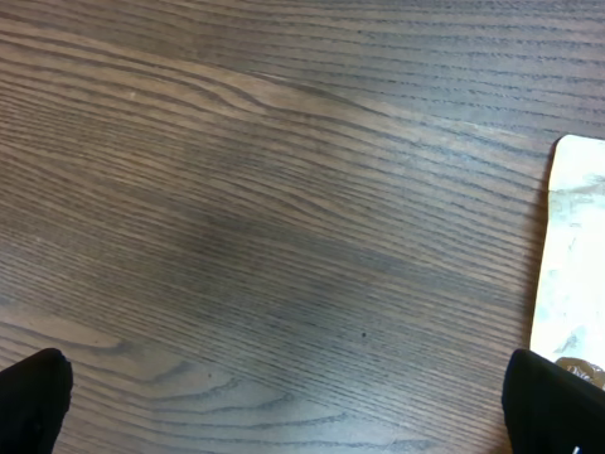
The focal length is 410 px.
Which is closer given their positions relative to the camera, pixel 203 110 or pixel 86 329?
pixel 203 110

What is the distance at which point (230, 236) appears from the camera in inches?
8.74

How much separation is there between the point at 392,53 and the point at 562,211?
0.366 feet

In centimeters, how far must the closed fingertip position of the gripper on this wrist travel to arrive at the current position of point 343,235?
12.6

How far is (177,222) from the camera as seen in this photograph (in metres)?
0.224

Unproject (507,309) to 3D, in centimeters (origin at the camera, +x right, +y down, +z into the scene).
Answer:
(10.3, 4.2, 21.0)

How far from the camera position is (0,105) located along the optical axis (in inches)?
8.94

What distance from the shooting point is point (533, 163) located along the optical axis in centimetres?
20.0

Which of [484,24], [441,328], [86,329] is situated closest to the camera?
[484,24]

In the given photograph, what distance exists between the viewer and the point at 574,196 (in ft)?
0.657

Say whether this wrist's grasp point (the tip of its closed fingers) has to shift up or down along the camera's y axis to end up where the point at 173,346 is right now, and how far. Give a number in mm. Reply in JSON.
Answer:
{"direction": "down", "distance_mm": 35}

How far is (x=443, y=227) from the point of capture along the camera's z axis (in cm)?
20.9

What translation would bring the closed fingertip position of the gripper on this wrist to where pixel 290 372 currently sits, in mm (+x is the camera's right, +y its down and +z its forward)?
(-1, 47, 133)

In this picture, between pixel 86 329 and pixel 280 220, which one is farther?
pixel 86 329

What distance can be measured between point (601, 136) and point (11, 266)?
327mm

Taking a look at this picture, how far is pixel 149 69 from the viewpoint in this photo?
215mm

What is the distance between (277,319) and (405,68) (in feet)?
0.474

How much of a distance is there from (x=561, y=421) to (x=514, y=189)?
0.153 meters

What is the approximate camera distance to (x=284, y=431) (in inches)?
9.18

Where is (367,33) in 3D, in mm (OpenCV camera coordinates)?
(31, -94, 201)

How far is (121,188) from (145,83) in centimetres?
5.9

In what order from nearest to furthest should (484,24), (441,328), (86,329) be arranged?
(484,24), (441,328), (86,329)

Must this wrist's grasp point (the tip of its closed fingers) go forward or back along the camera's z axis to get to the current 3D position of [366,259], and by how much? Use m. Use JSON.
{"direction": "forward", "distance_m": 0.120}

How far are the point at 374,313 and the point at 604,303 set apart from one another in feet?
0.360

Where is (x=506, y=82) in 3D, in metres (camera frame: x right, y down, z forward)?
(0.096, -0.068, 0.197)

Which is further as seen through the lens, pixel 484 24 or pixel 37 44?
pixel 37 44

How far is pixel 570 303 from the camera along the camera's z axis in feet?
0.678
